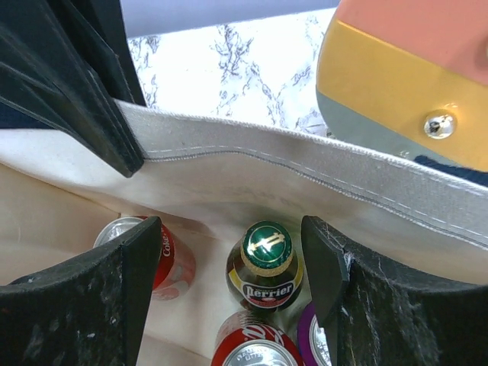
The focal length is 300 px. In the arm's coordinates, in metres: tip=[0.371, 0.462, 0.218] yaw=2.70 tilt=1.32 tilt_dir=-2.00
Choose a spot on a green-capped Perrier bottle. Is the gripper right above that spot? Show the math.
Green-capped Perrier bottle: pixel (267, 263)
Going straight down, the gripper lands at: (243, 276)
Offset right in the image ≈ 0.017 m
Offset up in the image ≈ -0.020 m (measured parallel to the ground, though from here the point appears above the landing spot)
Image right, in the arm's axes = (cos(yaw), sin(yaw)) = (cos(2.70), sin(2.70)) = (-0.904, 0.427)
Image up, in the arm's axes = (-sin(yaw), cos(yaw)) = (-0.427, -0.904)
Move = offset right × image right + offset up × image up = 0.017 × (-0.904, 0.427) + (-0.020) × (-0.427, -0.904) = (-0.007, 0.025) m
Goal = tip + move = (0.371, 0.462) + (-0.007, 0.025) = (0.364, 0.487) m
Length of the move = √((-0.007)² + 0.025²) = 0.026 m
Lined up (within 0.02 m)? 0.026 ≥ 0.02, so no
